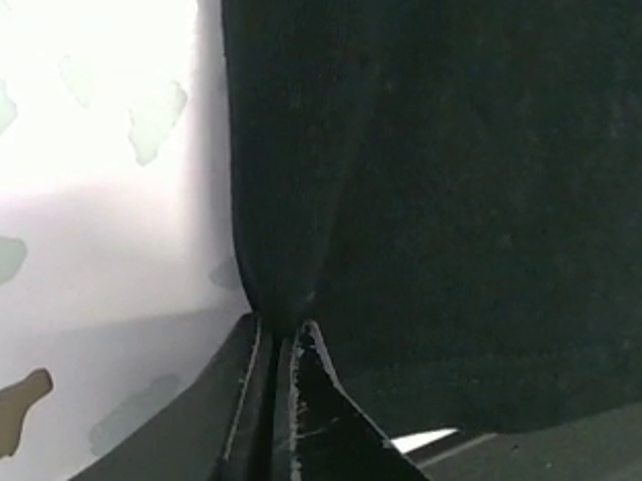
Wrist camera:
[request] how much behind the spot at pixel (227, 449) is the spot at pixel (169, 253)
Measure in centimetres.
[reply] 4.9
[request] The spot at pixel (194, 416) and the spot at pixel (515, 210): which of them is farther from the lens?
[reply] spot at pixel (515, 210)
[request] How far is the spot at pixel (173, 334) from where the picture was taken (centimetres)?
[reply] 14.4
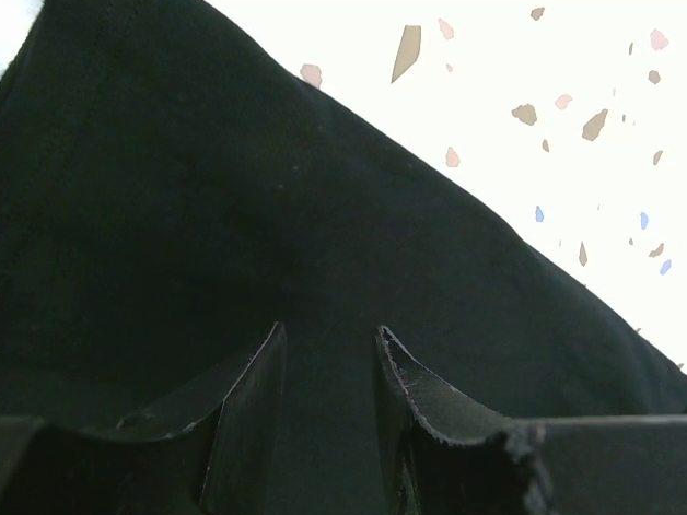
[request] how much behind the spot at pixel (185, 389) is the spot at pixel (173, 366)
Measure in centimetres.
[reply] 7.3
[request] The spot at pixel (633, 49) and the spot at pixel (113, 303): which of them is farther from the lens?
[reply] spot at pixel (633, 49)
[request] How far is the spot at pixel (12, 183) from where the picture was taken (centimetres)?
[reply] 12.6
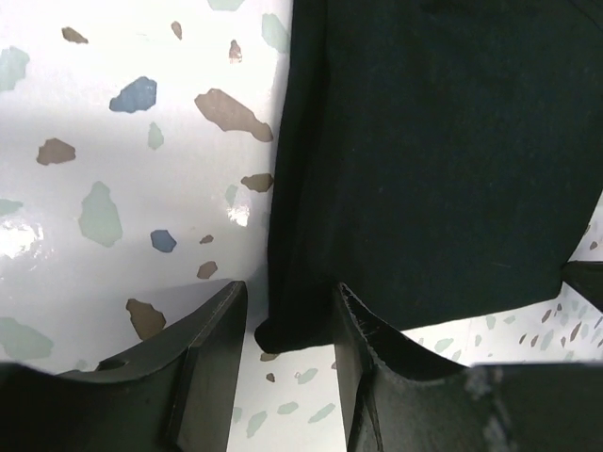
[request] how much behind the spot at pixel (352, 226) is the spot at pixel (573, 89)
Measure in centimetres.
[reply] 6.4
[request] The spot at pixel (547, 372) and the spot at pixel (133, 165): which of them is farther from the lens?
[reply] spot at pixel (133, 165)
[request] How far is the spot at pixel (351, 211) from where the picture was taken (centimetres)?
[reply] 15.9
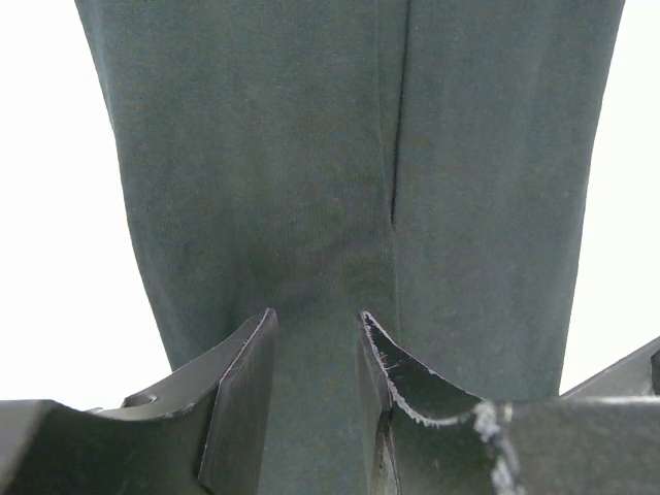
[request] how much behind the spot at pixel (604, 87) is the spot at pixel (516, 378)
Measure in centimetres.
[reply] 3.9
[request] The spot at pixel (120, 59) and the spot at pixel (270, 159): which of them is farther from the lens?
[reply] spot at pixel (270, 159)
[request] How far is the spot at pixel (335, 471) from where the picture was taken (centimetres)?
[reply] 22.5
